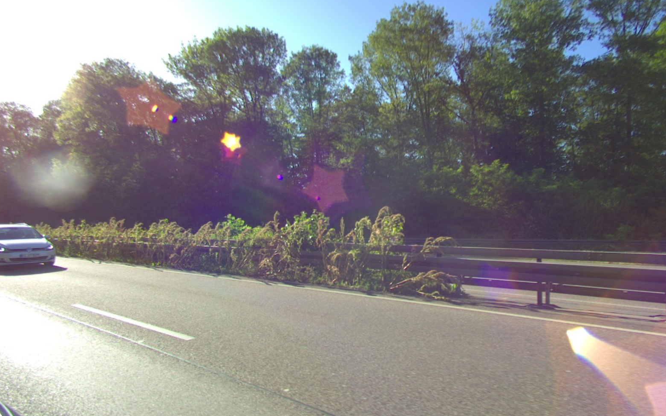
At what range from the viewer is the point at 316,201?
4318cm

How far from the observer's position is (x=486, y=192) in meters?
34.1

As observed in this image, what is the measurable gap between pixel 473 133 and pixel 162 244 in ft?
161

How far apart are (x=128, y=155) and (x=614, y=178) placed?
213 ft

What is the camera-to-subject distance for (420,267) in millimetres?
8506

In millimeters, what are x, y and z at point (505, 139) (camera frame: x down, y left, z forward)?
(-6809, -17712, 42863)

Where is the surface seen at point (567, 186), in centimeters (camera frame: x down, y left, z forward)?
(-187, -2067, 3645)

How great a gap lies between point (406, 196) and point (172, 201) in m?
31.3

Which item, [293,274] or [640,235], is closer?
[293,274]

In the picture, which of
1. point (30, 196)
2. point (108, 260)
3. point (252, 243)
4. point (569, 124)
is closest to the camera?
point (252, 243)

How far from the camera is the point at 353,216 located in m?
40.1

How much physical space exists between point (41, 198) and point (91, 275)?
6332 cm

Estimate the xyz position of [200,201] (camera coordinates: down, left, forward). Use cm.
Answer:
(-68, 1501, 4917)

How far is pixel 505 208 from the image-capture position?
34676 mm

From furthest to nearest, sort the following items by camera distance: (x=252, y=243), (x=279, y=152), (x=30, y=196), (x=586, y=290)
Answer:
(x=30, y=196) > (x=279, y=152) > (x=252, y=243) > (x=586, y=290)

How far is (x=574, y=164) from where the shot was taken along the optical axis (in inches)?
2115

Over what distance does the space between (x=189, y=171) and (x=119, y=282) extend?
41.4 metres

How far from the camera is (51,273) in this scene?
1367 centimetres

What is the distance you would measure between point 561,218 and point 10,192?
79718mm

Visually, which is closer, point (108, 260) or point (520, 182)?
point (108, 260)

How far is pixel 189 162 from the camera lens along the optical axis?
5584 centimetres

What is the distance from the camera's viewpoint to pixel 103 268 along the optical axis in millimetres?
14874

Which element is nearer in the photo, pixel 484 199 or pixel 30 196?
pixel 484 199
